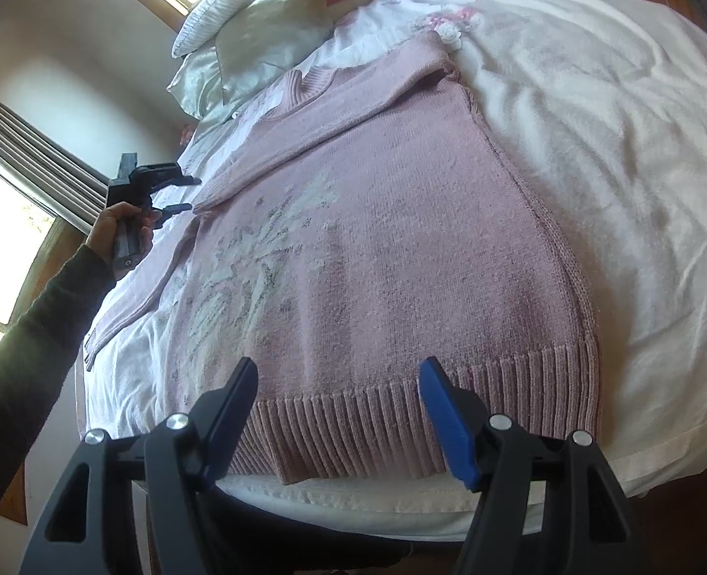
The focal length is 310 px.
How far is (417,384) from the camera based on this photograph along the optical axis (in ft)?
0.571

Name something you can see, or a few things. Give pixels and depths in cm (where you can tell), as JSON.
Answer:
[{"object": "dark sleeve", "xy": [15, 340]}, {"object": "bed", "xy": [609, 186]}, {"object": "pink knitted sweater", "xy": [386, 221], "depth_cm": 23.1}]

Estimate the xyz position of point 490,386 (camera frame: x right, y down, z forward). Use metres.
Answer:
(0.079, 0.056, 0.154)

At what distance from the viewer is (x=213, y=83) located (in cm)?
84.5

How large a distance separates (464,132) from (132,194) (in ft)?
1.402

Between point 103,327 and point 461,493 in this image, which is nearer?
point 461,493

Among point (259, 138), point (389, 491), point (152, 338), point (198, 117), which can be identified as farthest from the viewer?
point (198, 117)

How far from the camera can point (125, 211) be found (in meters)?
0.321

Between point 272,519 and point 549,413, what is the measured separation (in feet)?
1.103

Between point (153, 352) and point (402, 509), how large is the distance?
40.3 cm

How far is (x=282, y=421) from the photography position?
0.215 metres

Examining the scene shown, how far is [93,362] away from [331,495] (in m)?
0.611

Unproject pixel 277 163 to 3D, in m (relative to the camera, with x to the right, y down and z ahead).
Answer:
(-0.105, -0.173, 0.389)

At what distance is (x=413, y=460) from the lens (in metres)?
0.178

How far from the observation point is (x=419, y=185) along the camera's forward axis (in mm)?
225

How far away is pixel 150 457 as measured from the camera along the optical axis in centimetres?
5.5

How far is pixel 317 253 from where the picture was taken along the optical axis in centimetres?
25.7

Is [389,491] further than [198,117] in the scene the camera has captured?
No
